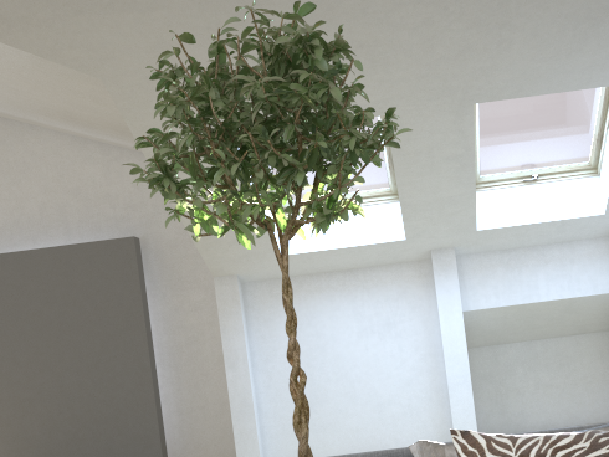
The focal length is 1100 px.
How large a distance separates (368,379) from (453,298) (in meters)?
1.01

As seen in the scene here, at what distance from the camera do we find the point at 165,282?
34.6 feet

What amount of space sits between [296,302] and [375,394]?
3.43ft

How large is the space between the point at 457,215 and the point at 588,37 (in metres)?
2.27

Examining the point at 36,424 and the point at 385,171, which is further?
the point at 36,424

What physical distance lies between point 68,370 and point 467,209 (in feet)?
13.3

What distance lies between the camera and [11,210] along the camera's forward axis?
10.8 meters

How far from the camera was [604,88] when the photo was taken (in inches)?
314

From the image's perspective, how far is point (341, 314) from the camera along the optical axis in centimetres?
948

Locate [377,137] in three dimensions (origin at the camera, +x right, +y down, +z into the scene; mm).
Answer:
(234, -287, 3557)

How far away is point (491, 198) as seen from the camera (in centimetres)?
904

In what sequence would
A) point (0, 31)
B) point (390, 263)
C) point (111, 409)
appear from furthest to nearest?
point (111, 409) > point (390, 263) > point (0, 31)

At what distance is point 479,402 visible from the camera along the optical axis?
10.1 metres

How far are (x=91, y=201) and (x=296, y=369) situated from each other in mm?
7650

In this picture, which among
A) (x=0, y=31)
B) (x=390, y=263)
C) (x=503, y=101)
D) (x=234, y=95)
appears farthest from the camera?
(x=390, y=263)

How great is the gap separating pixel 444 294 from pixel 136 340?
2916mm

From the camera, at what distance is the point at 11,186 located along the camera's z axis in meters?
10.8

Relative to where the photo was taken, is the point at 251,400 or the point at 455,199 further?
the point at 251,400

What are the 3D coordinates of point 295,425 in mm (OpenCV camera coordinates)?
(-30, 597, 3324)

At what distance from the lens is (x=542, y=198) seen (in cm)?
898

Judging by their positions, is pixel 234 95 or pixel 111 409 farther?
pixel 111 409

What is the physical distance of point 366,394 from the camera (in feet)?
30.8

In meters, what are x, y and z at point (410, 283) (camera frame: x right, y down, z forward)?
(0.91, 0.47, 9.44)
